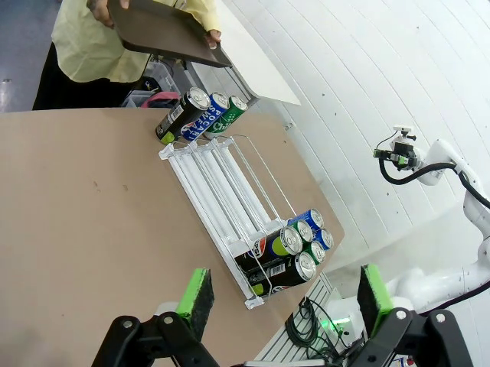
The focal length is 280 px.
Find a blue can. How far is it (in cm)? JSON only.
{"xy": [191, 131], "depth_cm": 60.7}
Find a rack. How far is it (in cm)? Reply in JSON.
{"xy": [233, 215], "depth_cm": 63.2}
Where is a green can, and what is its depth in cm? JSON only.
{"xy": [239, 106], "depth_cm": 64.8}
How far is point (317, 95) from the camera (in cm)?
193.3
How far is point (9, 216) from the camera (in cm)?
29.0
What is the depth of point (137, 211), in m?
0.467
